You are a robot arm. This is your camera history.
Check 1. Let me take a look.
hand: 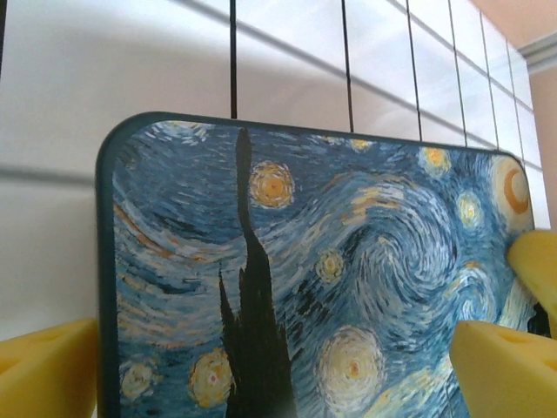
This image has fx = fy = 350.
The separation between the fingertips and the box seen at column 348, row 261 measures 0.028 metres.
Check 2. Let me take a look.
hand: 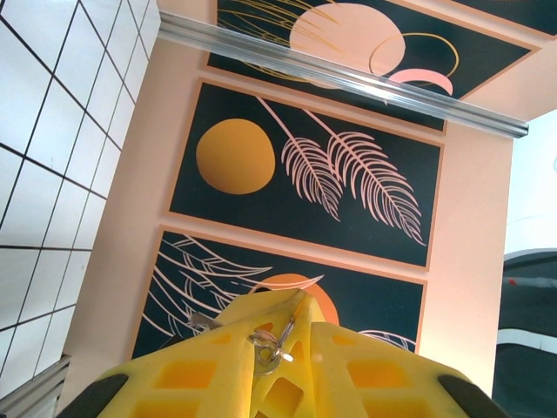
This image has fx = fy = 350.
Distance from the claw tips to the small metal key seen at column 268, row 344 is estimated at 0.014 metres.
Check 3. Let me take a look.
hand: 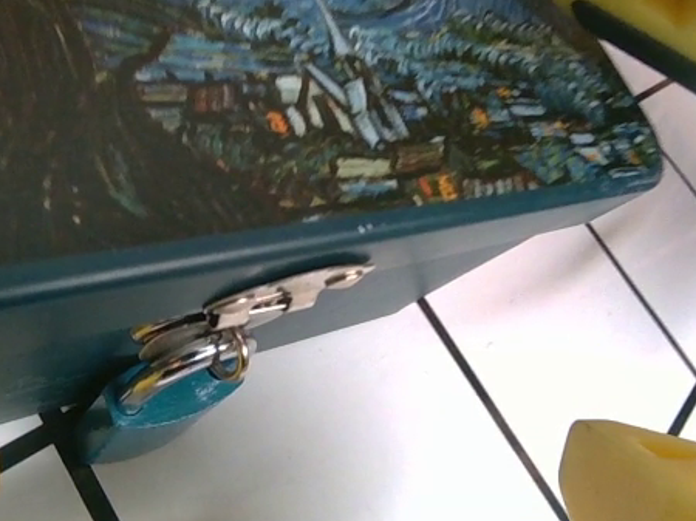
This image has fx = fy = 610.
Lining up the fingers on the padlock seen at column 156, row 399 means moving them 0.019 metres left and 0.007 metres up.
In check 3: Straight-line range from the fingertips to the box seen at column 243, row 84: 0.057 metres.
